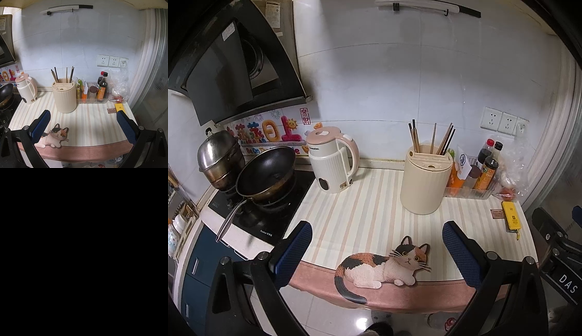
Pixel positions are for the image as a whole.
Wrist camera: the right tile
Of the surface at (497, 173) and the black wok at (266, 171), the one with the larger depth is the black wok at (266, 171).
From the camera's viewpoint, the closer of the chopsticks at (433, 140) and the striped mat at (365, 207) is the chopsticks.
From where the picture was taken, the surface at (411, 286) is about 14.9 inches away.
